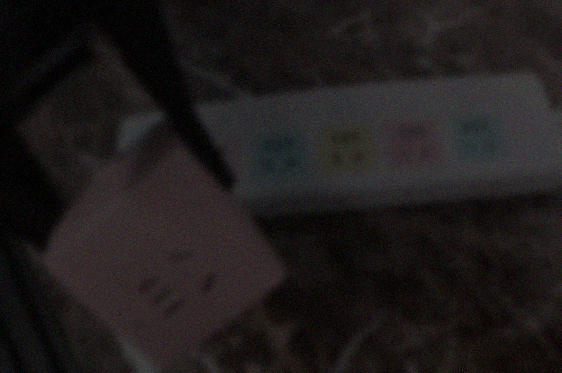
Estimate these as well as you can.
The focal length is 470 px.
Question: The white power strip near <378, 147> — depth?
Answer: Around 26.8cm.

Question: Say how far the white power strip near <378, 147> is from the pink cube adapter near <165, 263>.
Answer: Around 17.7cm.

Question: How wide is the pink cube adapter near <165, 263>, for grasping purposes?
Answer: Around 5.8cm.

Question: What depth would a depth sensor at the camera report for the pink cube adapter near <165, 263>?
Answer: Around 14.5cm.

